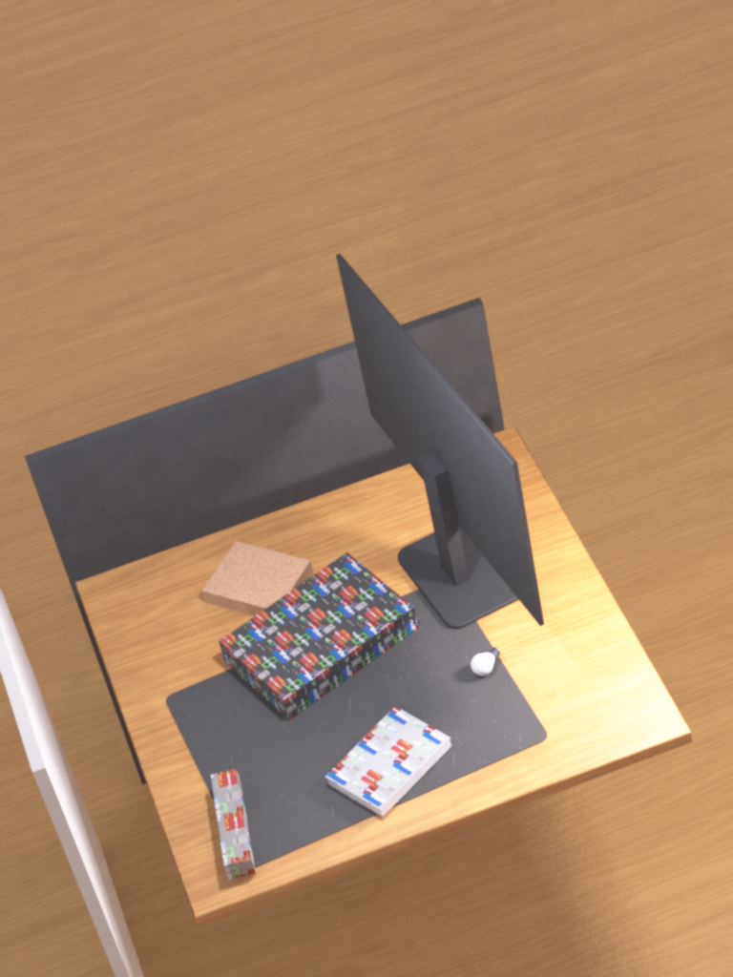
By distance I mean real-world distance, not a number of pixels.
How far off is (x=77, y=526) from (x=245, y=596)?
1.306 feet

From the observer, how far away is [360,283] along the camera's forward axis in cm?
418.9

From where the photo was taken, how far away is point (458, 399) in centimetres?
395.9

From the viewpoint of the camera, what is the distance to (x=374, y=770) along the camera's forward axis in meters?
4.113

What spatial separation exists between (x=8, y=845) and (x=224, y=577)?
0.961 m

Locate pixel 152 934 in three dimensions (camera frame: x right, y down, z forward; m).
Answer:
(-0.409, 0.851, 4.877)

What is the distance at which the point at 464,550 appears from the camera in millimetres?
4435

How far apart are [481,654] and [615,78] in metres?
2.675

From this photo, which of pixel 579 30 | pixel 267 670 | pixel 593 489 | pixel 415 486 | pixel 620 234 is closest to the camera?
pixel 267 670

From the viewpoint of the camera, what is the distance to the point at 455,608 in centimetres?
434.3

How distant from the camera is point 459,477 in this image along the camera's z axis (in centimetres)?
415.3

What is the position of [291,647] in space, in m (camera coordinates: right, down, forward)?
(-0.125, 0.266, 4.281)

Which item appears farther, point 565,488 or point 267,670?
point 565,488

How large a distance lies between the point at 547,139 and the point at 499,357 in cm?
79.4

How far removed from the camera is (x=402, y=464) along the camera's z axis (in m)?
4.789

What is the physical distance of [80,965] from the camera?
4854 millimetres

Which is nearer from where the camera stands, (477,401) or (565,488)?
(477,401)

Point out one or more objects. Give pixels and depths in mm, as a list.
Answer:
- box [318, 634]: 4291 mm
